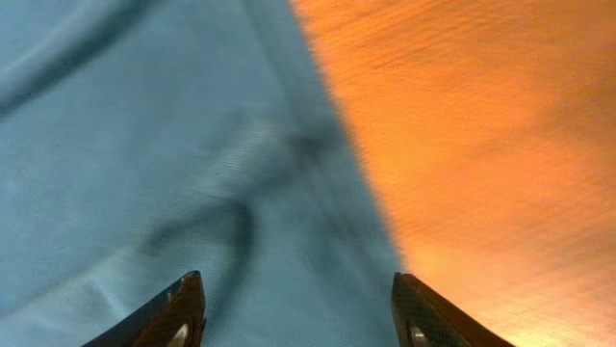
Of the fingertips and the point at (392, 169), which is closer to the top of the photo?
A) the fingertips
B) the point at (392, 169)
B) the point at (392, 169)
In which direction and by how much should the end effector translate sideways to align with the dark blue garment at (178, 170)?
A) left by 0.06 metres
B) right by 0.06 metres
A) left by 0.06 metres
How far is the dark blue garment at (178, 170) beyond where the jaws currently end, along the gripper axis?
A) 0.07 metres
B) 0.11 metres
A) 0.07 metres
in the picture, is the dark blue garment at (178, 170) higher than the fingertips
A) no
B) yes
B) yes
